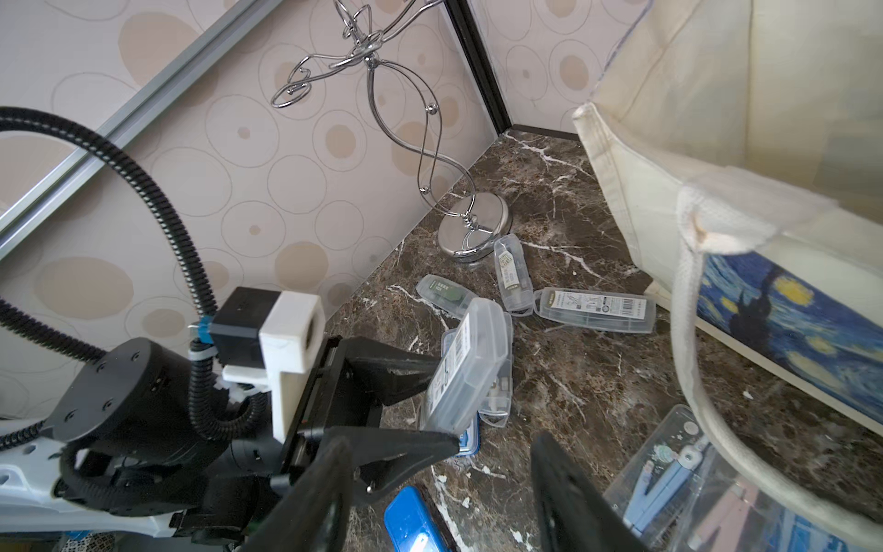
Prompt: What distance along the pointing axis separates the jaws from the blue case at [409, 524] (cm)? Leave out the unit.
Response: 13.3

Prompt: What's the sideways correction so the jaws line up with the blue case at [409, 524] (cm)? Leave out the unit. Positive means left.
Response: +3.6

Prompt: image from the wrist: is it up or down to get on the blue case at [409, 524]
Response: down

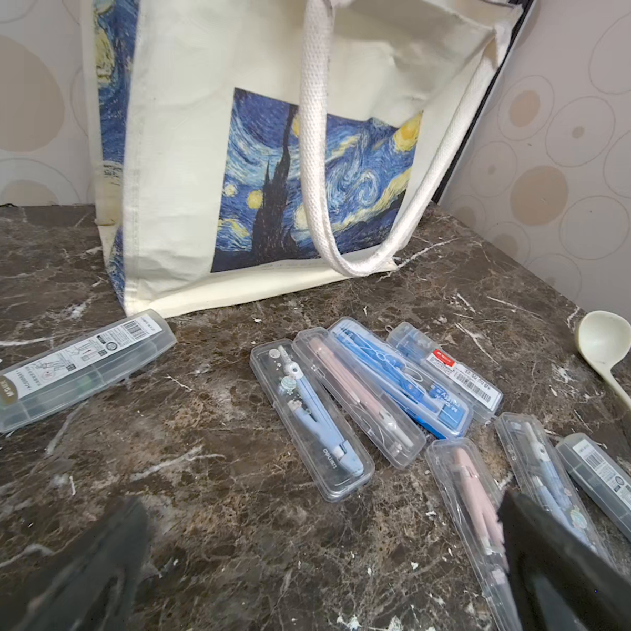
Prompt: What distance along the pointing axis separates the jaws from the white printed label at [19, 382] (cm)? Leave out the unit.
Response: 13.1

Prompt: What's the sideways correction so the jaws line up with the white printed label at [19, 382] (cm)? Leave out the unit. Use signs: + is left.
Response: +20.5

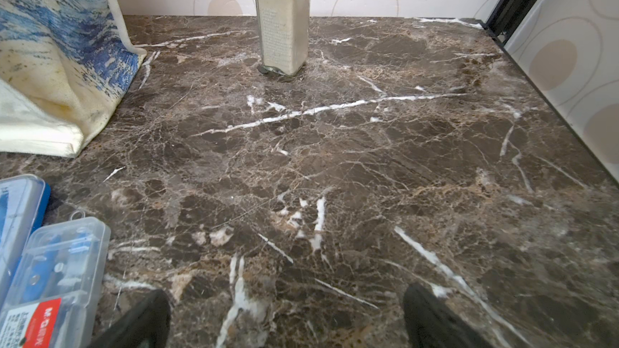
Prompt: What distance along the pointing axis separates the jaws from the blue case at [1, 208] (cm)? Leave out the unit.
Response: 7.0

Prompt: What's the sideways correction so the jaws line up with the blue case at [1, 208] (cm)? Leave out the unit. Use signs: + is left.
Response: +19.7

